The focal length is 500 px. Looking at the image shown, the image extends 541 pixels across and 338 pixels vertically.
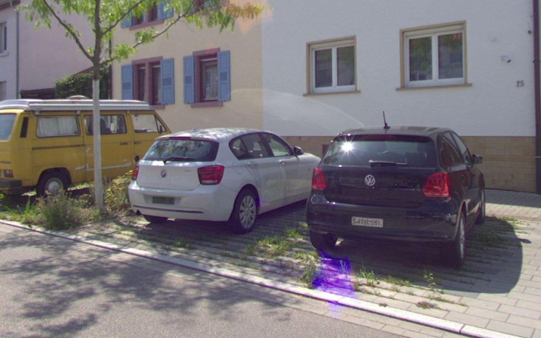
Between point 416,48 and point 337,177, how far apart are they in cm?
808

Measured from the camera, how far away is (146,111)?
1151 cm

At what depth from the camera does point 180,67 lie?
16.4 metres

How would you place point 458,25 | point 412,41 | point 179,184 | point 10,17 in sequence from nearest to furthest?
point 179,184 < point 458,25 < point 412,41 < point 10,17

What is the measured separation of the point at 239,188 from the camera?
672 cm

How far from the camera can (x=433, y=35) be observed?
38.6 ft

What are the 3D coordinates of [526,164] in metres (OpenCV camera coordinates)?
(5.20, -0.12, 10.66)

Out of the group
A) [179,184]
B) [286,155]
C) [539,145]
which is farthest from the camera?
[539,145]

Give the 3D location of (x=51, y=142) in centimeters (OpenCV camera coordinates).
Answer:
(-430, -50, 944)

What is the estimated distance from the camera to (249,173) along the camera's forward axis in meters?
6.97

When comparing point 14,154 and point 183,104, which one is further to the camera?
point 183,104

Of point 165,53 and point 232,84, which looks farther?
point 165,53

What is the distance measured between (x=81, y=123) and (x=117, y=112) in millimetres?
966

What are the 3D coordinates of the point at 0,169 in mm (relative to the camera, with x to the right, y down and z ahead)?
(-5114, 9, 9059)

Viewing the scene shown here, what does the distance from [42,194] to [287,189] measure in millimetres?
4869

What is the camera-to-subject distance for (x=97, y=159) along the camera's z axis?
10.3 metres

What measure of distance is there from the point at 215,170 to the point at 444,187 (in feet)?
9.29

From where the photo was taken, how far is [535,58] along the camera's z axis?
10433 millimetres

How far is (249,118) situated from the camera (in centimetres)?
1489

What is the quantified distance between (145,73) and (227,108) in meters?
4.76

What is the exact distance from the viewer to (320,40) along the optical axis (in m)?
13.3

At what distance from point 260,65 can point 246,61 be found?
1.79ft
